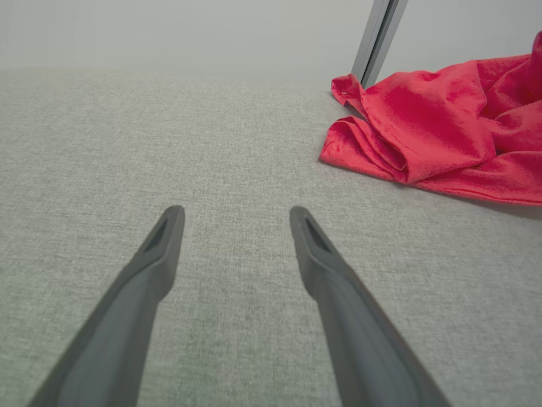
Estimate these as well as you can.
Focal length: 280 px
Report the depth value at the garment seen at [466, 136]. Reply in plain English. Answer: The depth is 21.2 cm.
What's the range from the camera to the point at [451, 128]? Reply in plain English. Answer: It's roughly 21.8 cm from the lens.
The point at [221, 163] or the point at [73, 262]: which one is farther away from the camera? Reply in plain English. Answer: It's the point at [221, 163].
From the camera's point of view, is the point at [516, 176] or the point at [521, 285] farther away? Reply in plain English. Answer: The point at [516, 176] is deeper.
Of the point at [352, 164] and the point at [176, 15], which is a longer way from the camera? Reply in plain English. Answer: The point at [176, 15] is deeper.
